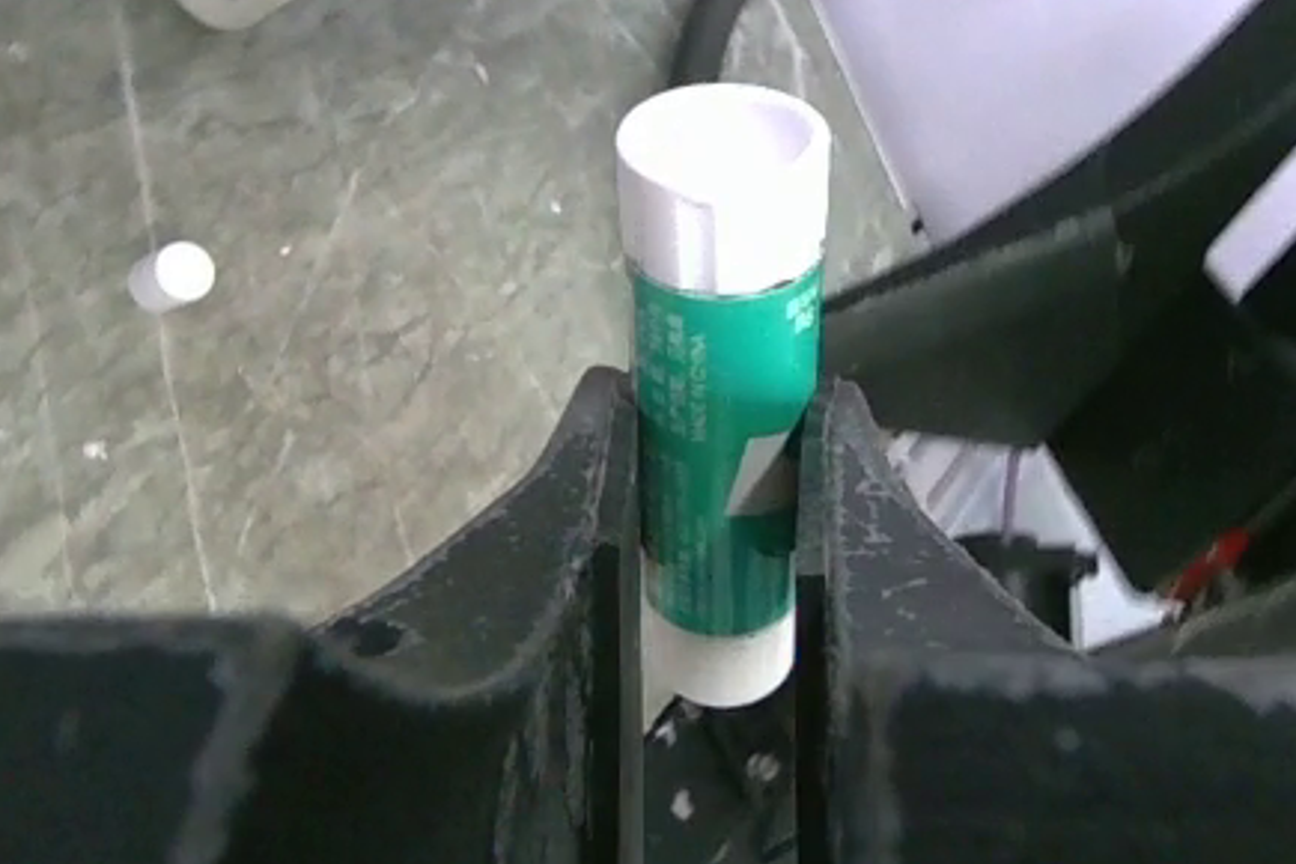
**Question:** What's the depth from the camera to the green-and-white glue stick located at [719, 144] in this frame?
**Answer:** ~0.11 m.

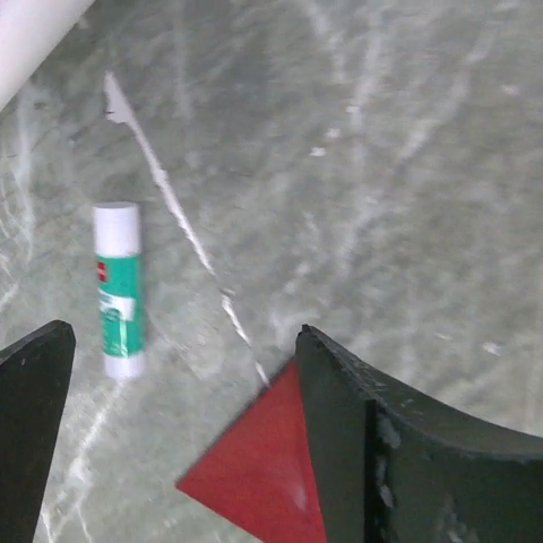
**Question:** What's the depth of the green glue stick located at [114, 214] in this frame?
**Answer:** ~0.21 m.

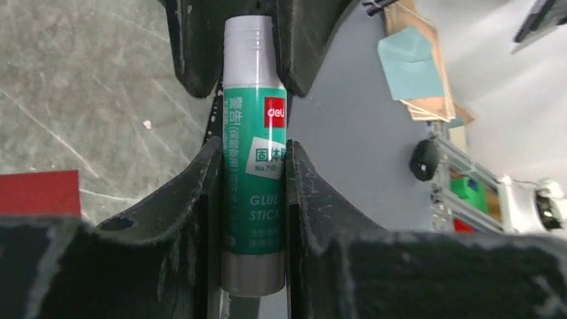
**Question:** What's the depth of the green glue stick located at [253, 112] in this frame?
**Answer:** ~0.12 m.

